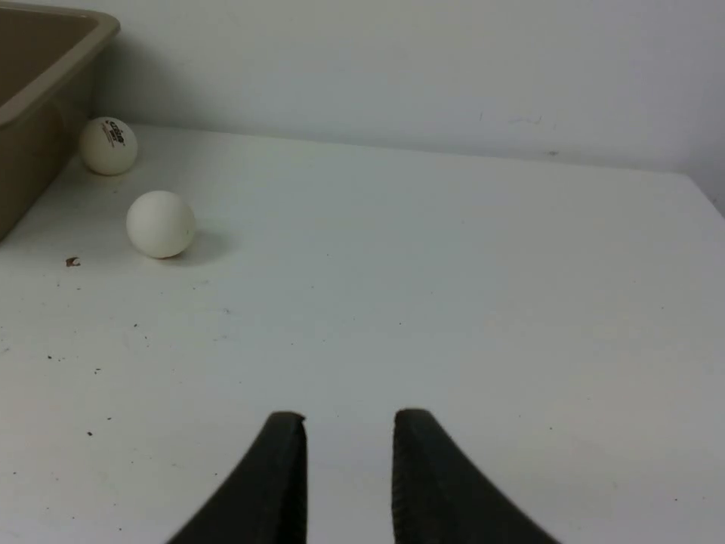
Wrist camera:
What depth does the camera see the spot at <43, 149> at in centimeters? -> ~46.1 cm
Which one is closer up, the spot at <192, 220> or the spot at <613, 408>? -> the spot at <613, 408>
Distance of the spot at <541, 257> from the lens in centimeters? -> ~46.6 cm
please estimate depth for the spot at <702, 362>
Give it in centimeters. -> ~39.2 cm
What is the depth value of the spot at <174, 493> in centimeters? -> ~28.5 cm
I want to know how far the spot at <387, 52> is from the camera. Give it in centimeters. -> ~55.6 cm
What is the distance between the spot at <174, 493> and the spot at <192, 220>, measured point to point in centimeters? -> ~18.5 cm
